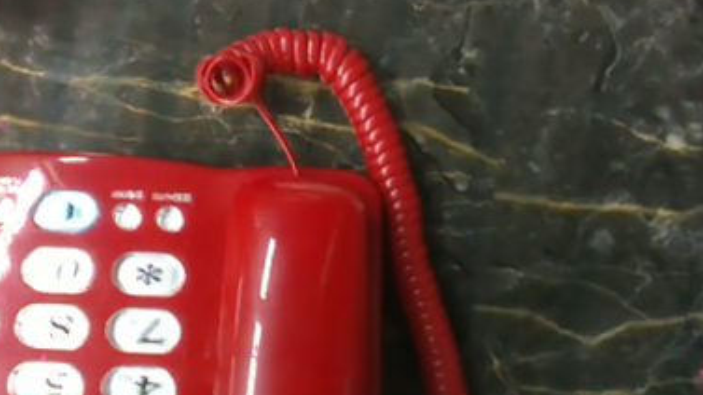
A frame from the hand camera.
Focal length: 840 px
Prompt: depth from camera for point (161, 185)
Use centimetres. No need to be exact. Leave out the unit.
Response: 28

Prompt: If you measured straight from point (109, 300) to point (235, 202) with a ruler, what would you get, in centimetres? No need to be exact. Leave out the unit.
Response: 5

Prompt: What is the direct line distance between point (27, 73) and point (161, 185), in centimetres? No need to be exact. Leave out the unit.
Response: 7

Prompt: the depth at point (235, 202), in centimetres? No need to be exact. Leave out the unit.
Response: 28

Prompt: Range to point (27, 73), in centimetres? No need to be exact. Leave out the unit.
Response: 31

